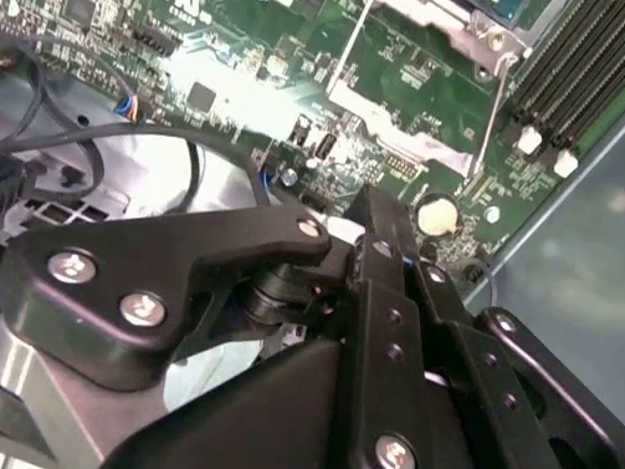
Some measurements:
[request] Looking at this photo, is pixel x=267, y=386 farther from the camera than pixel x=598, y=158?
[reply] No
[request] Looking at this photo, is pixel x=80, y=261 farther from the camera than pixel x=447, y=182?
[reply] No
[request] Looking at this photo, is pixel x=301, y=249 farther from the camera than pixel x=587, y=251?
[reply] No
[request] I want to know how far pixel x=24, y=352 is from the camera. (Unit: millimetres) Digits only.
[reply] 69
